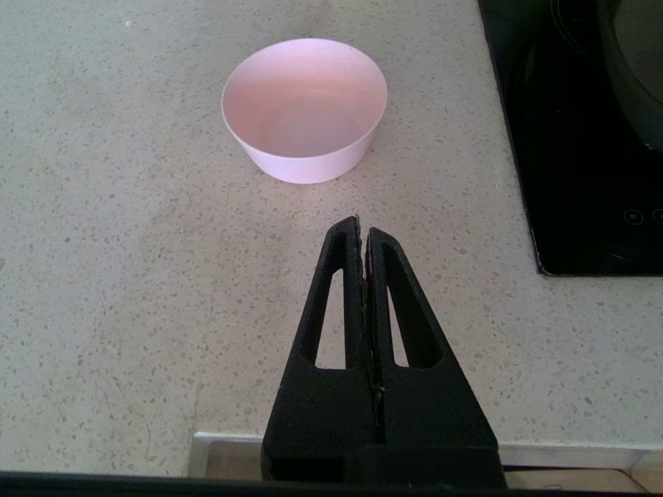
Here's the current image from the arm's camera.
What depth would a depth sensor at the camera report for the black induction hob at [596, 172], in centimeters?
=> 33.4 centimetres
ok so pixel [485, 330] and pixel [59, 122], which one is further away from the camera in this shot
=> Pixel [59, 122]
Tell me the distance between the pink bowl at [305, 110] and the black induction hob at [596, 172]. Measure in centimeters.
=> 22.5 centimetres
